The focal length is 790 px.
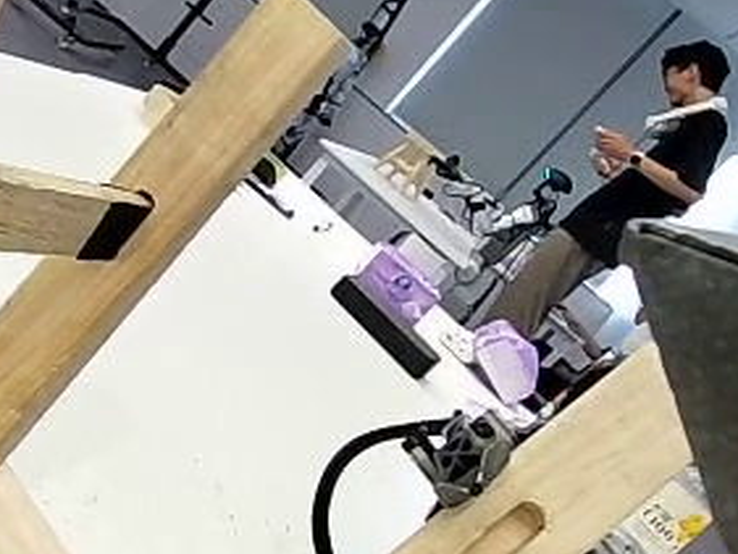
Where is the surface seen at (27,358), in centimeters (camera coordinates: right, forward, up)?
(-13.3, 30.1, -3.2)

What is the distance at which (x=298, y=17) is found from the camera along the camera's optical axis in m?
0.27

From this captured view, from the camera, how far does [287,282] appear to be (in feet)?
3.05

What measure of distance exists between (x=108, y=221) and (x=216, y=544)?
0.736 ft

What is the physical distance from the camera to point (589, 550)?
0.911ft

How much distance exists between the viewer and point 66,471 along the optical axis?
0.37m

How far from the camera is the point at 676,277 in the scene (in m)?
0.09

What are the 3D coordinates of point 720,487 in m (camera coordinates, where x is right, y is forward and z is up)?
(0.032, 0.080, -0.019)

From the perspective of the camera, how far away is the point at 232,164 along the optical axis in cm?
27.2

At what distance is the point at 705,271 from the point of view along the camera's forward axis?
0.08 metres

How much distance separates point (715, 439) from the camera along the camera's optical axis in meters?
0.08

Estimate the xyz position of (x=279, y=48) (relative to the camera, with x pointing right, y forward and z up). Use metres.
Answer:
(-0.031, 0.266, 0.079)

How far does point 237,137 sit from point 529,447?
5.75 inches

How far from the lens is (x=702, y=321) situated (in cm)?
8.2
